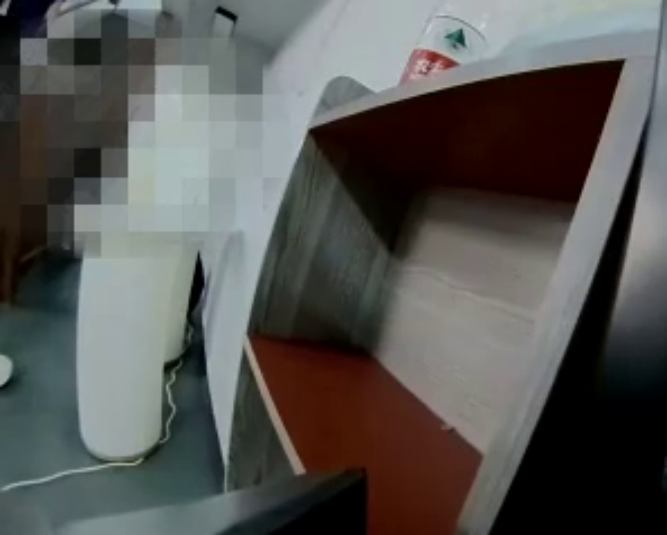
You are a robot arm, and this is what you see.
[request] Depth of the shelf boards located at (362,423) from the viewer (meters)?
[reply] 0.238 meters
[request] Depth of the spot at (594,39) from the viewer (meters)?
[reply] 0.074 meters
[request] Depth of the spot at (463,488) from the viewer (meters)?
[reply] 0.173 meters
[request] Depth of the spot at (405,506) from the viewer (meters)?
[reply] 0.155 meters
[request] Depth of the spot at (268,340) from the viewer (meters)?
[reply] 0.358 meters
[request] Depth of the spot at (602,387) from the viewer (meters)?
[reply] 0.052 meters
